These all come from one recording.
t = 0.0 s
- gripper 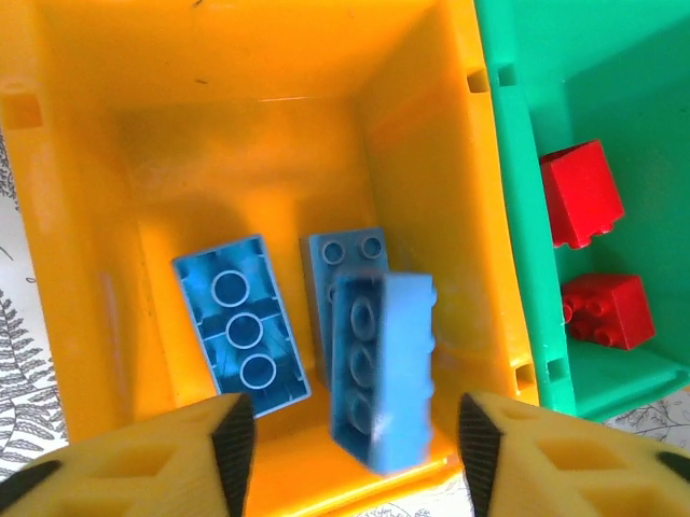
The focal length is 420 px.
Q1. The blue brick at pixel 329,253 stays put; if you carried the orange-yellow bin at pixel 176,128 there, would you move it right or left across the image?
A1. Right.

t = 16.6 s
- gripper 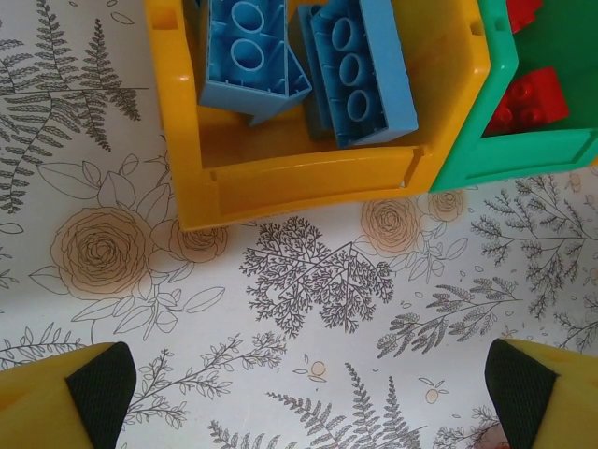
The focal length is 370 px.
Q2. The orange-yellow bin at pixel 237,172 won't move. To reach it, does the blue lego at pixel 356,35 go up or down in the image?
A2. Down.

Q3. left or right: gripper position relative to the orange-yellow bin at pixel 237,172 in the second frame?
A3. Right.

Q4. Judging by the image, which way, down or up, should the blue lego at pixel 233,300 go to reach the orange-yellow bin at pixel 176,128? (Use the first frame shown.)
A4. Up.

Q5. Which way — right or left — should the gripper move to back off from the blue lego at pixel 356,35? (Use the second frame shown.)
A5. Left.

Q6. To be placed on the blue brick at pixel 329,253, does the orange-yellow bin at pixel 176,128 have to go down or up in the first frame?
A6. Down.

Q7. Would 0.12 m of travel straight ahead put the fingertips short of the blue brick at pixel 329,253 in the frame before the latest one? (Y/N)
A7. N.

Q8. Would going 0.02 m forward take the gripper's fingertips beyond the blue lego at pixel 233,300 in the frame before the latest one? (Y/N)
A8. N.

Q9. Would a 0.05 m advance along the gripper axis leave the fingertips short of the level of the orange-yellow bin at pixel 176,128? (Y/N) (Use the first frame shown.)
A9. Y.

